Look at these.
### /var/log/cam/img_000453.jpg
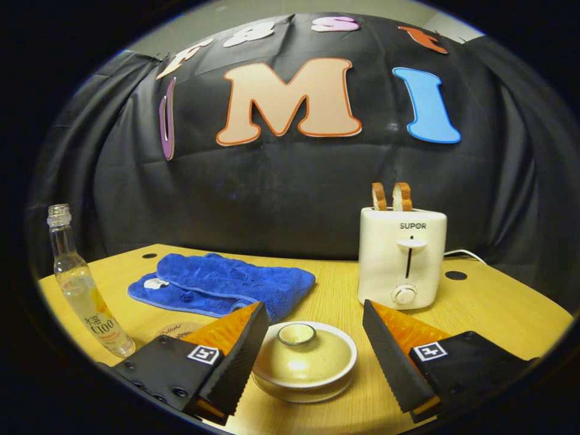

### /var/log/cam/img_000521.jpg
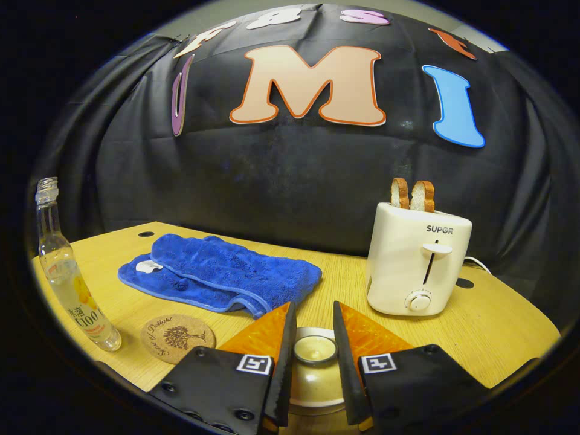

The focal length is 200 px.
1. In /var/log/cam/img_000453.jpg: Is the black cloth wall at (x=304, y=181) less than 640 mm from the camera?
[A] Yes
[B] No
[A]
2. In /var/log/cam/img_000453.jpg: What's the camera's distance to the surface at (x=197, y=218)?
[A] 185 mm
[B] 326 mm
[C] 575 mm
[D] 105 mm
[C]
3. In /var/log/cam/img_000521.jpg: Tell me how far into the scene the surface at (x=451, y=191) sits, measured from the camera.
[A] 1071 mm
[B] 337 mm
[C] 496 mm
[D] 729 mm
[B]
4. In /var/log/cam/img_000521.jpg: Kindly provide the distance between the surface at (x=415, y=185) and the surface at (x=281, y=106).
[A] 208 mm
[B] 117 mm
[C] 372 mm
[C]
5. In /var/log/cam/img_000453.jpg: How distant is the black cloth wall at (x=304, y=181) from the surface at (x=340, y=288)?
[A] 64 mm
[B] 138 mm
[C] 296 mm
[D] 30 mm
[C]
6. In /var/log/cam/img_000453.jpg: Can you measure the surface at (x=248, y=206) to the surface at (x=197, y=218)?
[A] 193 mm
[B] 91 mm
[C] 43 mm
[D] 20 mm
[A]
